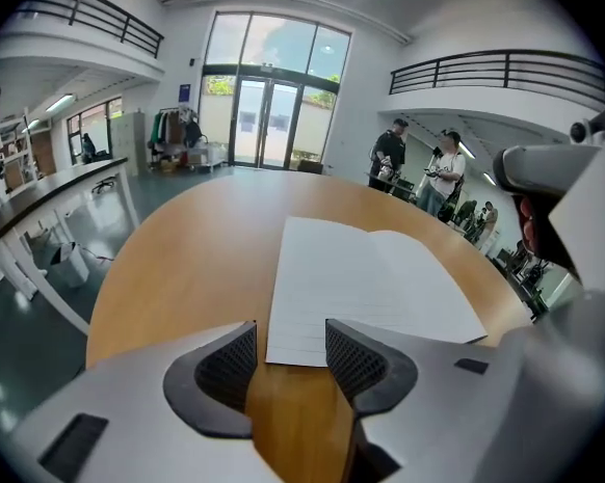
Query: Along the viewing direction, how far away is the spot at pixel (311, 163) (centimetres)?
Result: 355 cm.
Query: From where this photo was taken, how far away is the spot at pixel (350, 116) (centimetres)?
Result: The depth is 312 cm.
Query: How far does the spot at pixel (171, 152) lie from the point of view of this shot (centimetres)?
Result: 254 cm.
Query: What's the camera depth reading for the spot at pixel (215, 141) (centimetres)?
Result: The camera is 314 cm from the spot at pixel (215, 141).
Query: the spot at pixel (350, 163) vs the spot at pixel (430, 231), which is further away
Result: The spot at pixel (350, 163) is the farther one.
Query: What depth would a depth sensor at the camera report for the spot at pixel (351, 160) (centimetres)?
Result: 374 cm or so.
